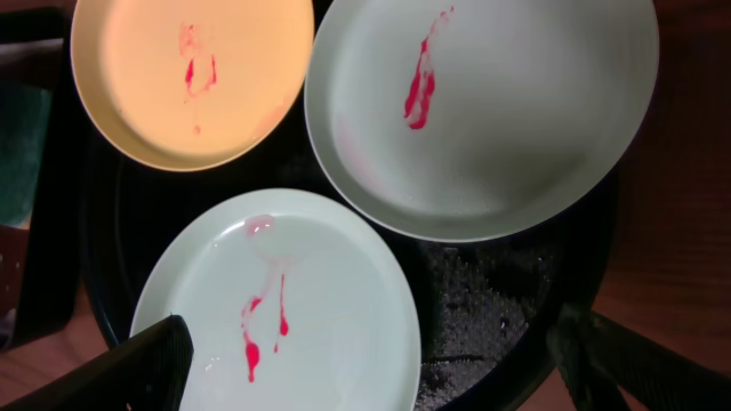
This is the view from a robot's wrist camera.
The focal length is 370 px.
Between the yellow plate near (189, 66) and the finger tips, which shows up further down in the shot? the finger tips
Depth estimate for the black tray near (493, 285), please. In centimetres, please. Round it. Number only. 21
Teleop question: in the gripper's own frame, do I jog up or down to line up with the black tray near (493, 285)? down
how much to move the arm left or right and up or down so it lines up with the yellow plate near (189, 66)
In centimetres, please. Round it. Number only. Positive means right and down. [-12, -5]
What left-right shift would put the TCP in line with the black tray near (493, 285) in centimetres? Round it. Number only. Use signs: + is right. +7
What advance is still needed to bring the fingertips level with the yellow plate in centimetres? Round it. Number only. 21
